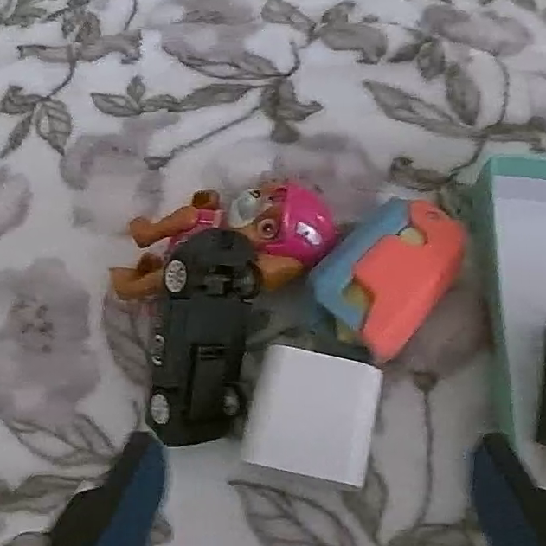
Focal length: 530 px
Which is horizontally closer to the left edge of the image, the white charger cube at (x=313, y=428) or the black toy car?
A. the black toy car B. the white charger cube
A
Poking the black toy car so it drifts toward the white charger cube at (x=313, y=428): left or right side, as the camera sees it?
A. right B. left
B
